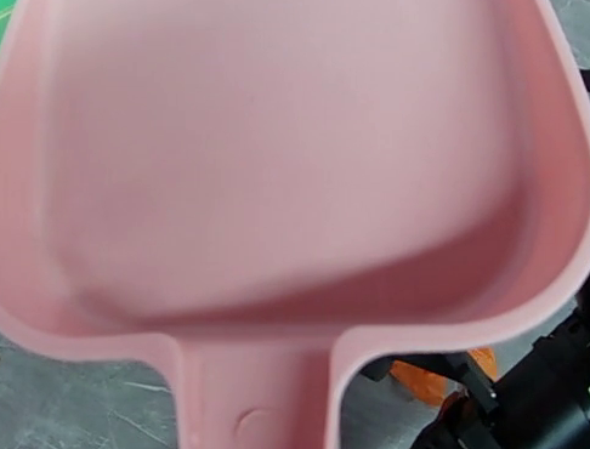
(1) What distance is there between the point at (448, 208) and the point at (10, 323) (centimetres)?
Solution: about 9.5 centimetres
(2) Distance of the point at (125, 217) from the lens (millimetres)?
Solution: about 118 millimetres
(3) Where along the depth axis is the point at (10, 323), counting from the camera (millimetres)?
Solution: about 78 millimetres
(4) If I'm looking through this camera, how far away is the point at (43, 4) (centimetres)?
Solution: about 12.6 centimetres
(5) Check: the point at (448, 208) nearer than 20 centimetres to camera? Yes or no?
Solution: yes
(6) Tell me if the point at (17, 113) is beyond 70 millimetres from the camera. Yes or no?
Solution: yes
